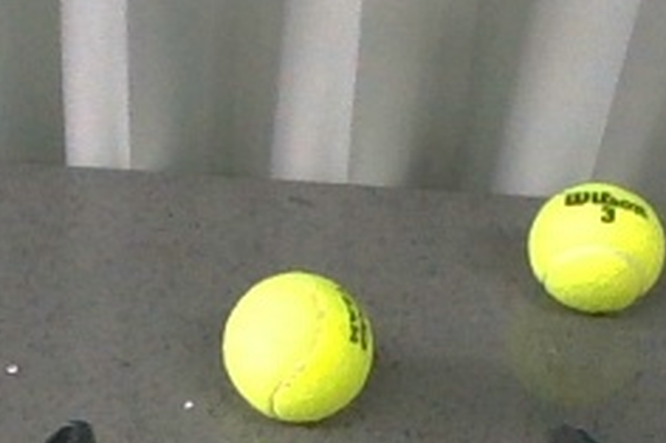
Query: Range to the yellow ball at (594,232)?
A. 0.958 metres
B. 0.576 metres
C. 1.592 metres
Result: B.
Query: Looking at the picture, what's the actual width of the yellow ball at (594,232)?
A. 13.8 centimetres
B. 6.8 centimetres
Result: B.
